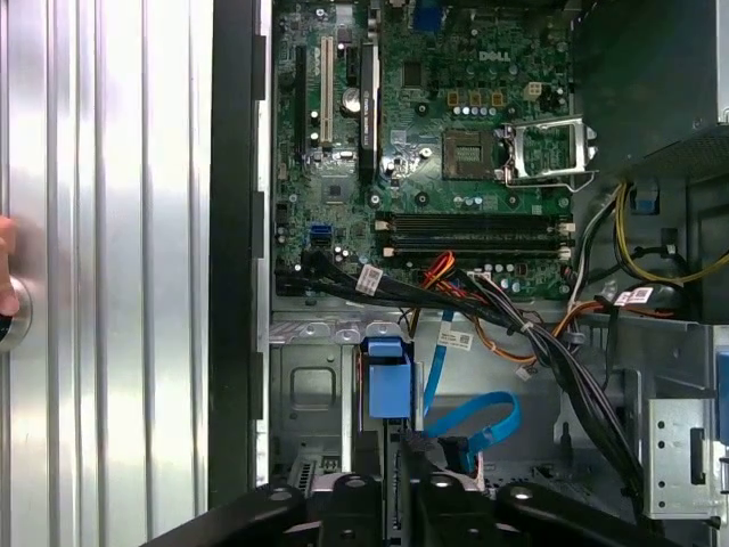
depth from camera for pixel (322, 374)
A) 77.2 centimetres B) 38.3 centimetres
B)
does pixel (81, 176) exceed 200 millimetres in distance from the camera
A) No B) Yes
B)
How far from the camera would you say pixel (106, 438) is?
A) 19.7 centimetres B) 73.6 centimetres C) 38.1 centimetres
C)
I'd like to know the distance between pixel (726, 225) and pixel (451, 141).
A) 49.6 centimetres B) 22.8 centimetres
B)
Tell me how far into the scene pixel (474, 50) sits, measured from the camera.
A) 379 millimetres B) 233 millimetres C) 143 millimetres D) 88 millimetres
A)
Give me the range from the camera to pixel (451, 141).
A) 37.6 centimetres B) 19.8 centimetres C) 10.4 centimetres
A)
